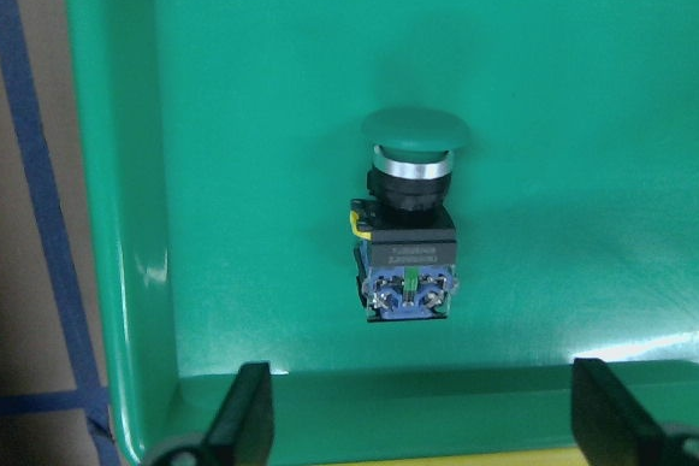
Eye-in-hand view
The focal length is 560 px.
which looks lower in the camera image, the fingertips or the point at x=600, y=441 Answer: The point at x=600, y=441
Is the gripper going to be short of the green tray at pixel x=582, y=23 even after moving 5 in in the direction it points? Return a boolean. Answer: False
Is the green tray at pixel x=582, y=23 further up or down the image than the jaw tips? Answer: Up
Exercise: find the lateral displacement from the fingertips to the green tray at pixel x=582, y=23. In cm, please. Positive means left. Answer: -6.7
